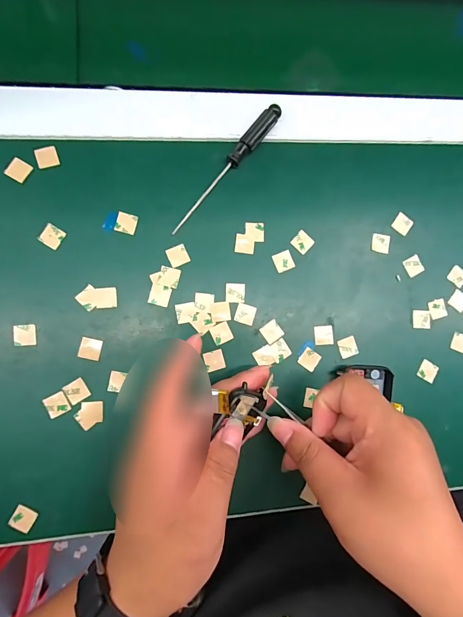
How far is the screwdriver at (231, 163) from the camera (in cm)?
28.1
